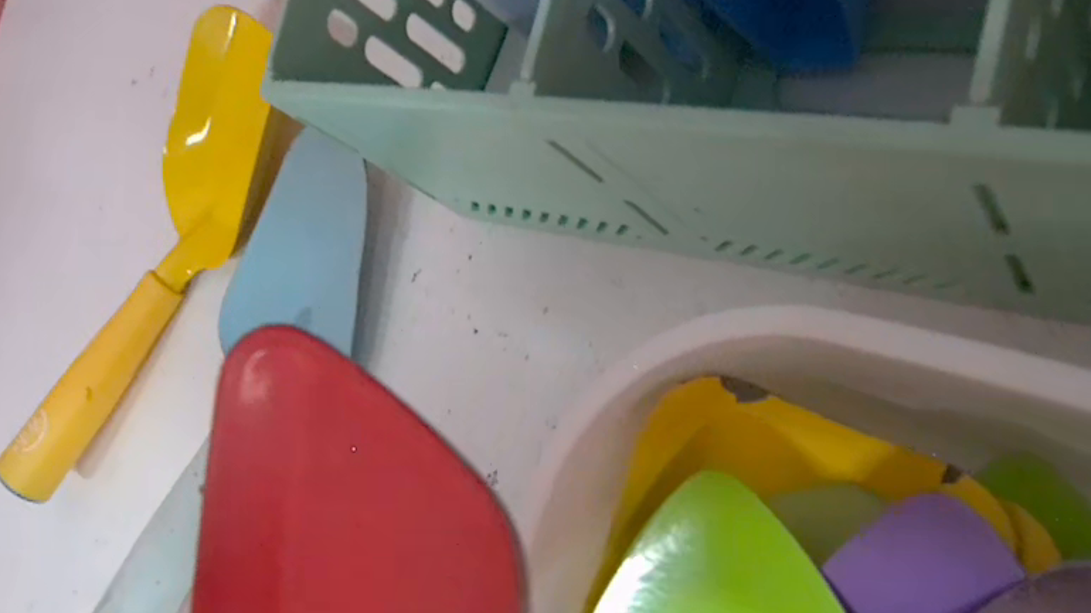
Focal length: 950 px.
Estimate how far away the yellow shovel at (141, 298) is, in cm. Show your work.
Real size ≈ 19.2 cm
Edges: (54, 491), (265, 28)
Apparent size = sqrt((265 - 54)^2 + (491 - 28)^2) = 509 px
Distance from the camera = focal length * real size / apparent size = 950 * 19.2 / 509 = 35.8 cm
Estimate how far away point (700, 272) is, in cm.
25.6
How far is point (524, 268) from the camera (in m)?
0.291
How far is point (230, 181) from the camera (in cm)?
36.5
